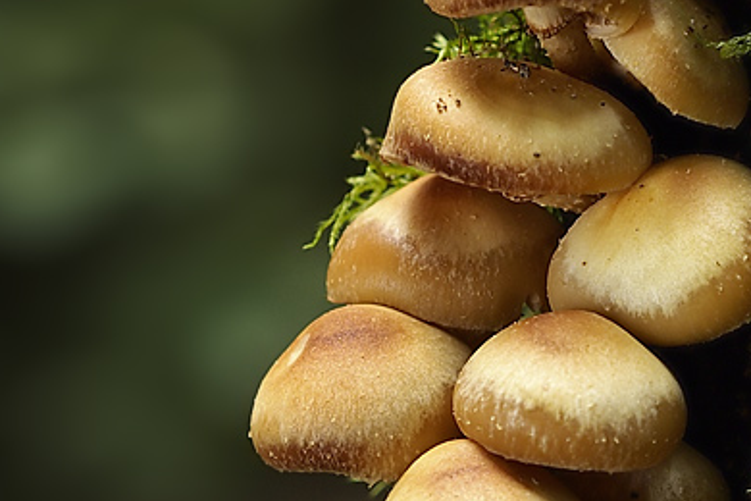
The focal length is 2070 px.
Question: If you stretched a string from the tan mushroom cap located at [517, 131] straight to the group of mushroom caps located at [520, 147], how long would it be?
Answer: about 0.2 cm

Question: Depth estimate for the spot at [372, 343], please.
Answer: about 28.1 cm

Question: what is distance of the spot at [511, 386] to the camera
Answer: about 26.3 cm

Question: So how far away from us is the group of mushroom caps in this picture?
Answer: about 27.2 cm

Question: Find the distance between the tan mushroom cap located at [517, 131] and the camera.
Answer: about 27.3 cm

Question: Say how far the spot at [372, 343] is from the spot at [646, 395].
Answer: about 4.0 cm

